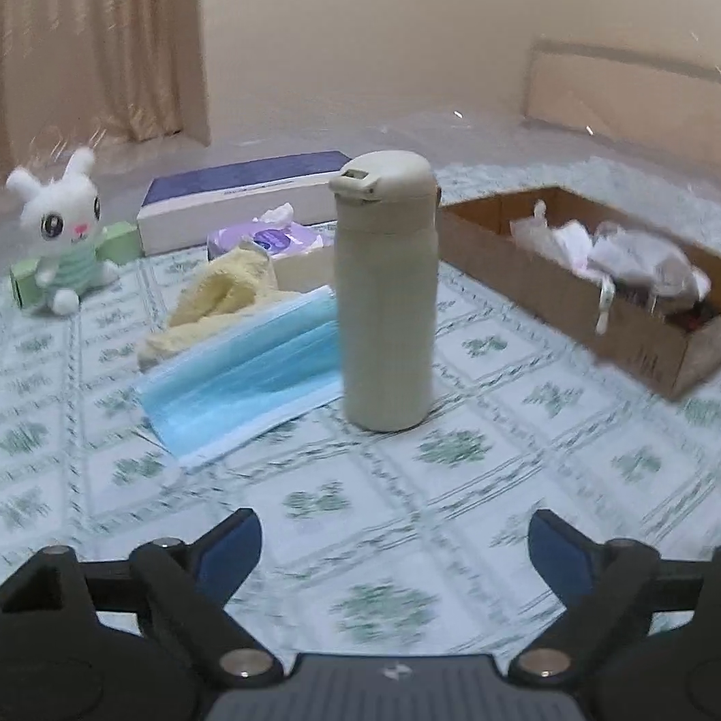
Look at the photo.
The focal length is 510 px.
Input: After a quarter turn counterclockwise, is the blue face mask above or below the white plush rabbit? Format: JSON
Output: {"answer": "above"}
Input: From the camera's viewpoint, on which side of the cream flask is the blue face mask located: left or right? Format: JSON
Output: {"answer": "left"}
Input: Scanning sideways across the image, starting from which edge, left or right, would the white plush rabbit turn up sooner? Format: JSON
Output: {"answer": "left"}
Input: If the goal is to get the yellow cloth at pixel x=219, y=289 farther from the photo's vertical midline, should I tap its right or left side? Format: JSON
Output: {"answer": "right"}
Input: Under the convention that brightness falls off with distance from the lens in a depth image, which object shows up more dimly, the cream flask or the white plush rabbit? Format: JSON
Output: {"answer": "the white plush rabbit"}
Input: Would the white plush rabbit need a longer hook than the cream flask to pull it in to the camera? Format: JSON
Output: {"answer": "yes"}
